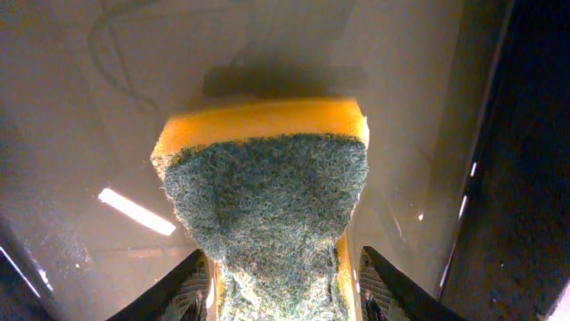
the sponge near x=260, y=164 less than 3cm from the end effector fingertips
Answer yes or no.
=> no
